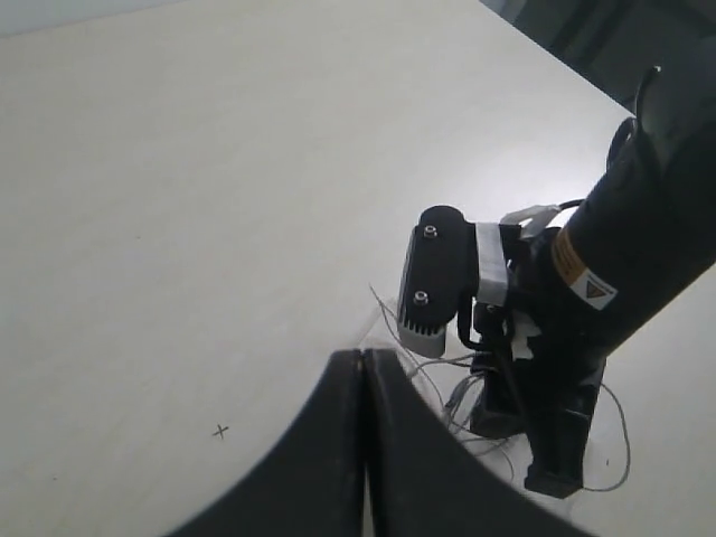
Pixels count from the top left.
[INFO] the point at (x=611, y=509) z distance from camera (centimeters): 39.2
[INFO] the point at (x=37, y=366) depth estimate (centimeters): 33.1
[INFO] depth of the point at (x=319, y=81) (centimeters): 60.1
